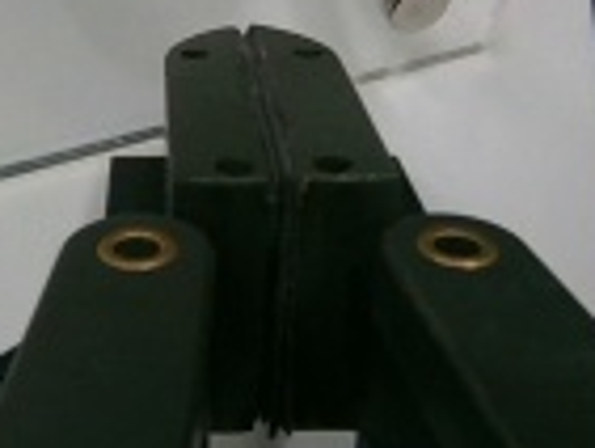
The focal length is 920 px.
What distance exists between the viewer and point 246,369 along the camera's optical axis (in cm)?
8.8

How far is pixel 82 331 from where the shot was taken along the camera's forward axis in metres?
0.065

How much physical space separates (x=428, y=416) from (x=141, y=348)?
0.021 metres

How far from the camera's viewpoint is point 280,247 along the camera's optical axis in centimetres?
8.6

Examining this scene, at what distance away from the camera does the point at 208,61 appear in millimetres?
105

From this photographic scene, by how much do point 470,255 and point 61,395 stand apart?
3.7 centimetres

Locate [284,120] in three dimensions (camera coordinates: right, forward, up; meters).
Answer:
(-0.001, 0.093, 0.011)

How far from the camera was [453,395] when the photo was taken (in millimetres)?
65

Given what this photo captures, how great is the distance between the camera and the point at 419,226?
0.081 m

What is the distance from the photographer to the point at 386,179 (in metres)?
0.084

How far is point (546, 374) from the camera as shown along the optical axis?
64 millimetres

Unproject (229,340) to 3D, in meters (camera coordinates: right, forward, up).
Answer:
(-0.007, 0.087, -0.011)

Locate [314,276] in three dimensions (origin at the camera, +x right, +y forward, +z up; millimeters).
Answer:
(1, 86, -5)

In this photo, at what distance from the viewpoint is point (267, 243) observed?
8.5 centimetres
